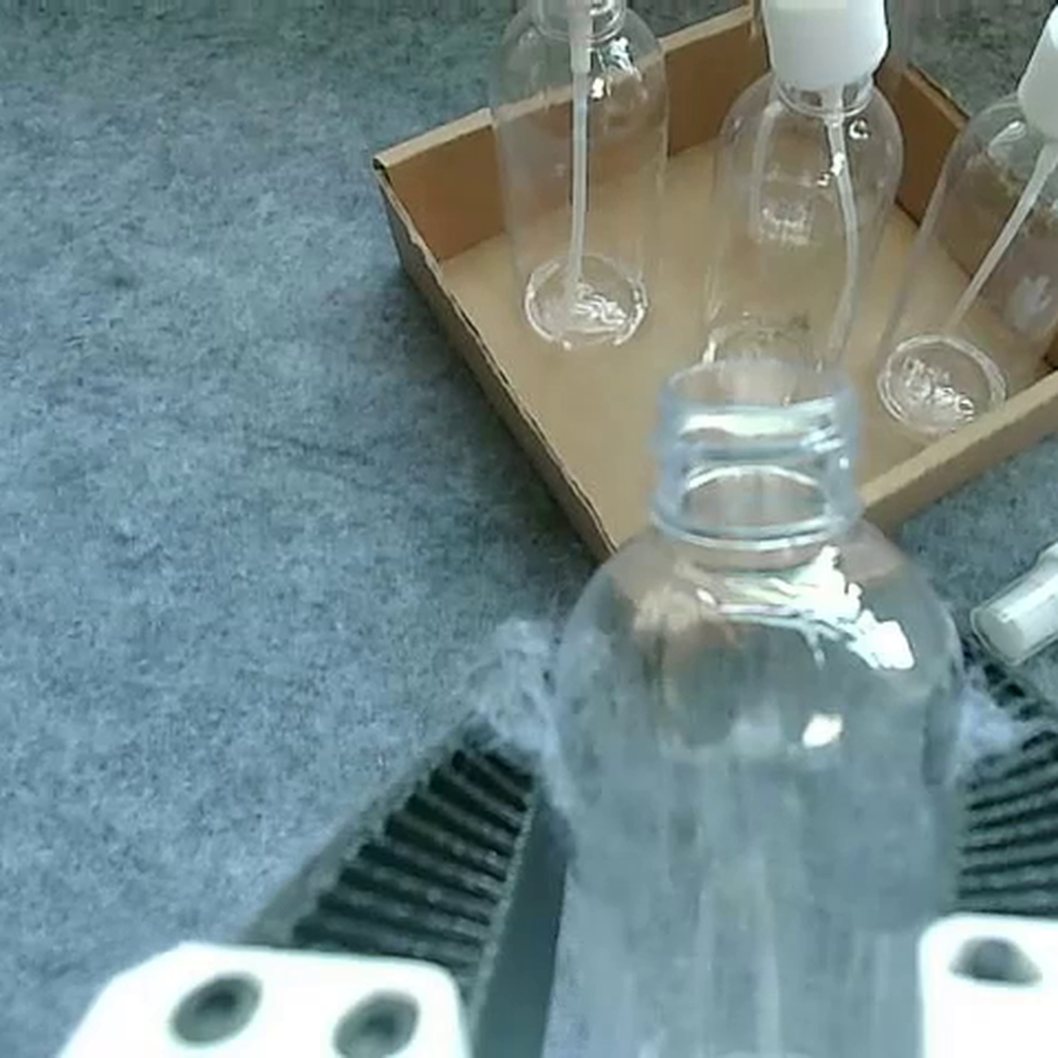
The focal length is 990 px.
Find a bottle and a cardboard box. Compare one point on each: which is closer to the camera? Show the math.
Bottle: at (576, 78), depth ≈ 21.7 cm
Cardboard box: at (580, 408), depth ≈ 28.5 cm
Depths: 21.7 < 28.5
Closer: bottle
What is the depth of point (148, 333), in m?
0.291
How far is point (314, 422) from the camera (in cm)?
28.1
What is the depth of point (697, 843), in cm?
10.7
